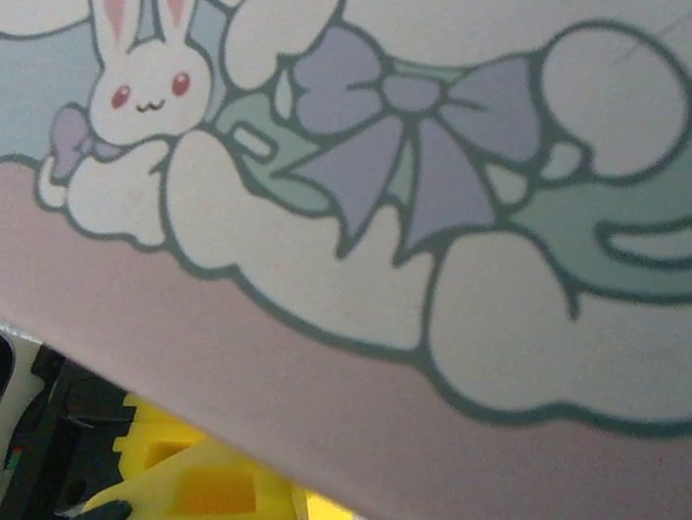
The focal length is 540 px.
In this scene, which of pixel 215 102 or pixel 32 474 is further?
pixel 32 474

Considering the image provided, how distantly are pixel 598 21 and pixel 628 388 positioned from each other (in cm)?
3.5

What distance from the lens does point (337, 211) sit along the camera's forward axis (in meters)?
0.06

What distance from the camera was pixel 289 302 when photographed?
0.186ft

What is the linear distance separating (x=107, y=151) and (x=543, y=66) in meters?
0.05

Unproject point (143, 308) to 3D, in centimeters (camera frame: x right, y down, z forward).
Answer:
(-2.4, 0.6, 6.3)

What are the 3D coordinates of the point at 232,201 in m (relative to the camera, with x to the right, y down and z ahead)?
(-0.013, -0.007, 0.062)

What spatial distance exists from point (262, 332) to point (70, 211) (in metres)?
0.03

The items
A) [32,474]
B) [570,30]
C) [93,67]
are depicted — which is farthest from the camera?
[32,474]

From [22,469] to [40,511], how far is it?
0.01 m

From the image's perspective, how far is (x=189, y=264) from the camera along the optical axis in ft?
0.20

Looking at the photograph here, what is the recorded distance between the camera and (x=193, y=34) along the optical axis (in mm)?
68

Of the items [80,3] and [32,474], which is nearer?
[80,3]

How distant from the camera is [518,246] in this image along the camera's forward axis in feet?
0.16

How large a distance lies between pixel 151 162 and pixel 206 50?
0.052 feet

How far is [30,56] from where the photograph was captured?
7.5 centimetres

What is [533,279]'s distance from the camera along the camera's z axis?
0.05 meters

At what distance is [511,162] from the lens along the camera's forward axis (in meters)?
0.05

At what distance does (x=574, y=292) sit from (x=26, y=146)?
2.87 inches

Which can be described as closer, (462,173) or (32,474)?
(462,173)

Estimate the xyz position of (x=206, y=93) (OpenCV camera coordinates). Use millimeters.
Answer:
(-17, -21, 66)

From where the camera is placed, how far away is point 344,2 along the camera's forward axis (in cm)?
6.0

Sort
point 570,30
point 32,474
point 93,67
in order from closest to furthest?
point 570,30, point 93,67, point 32,474
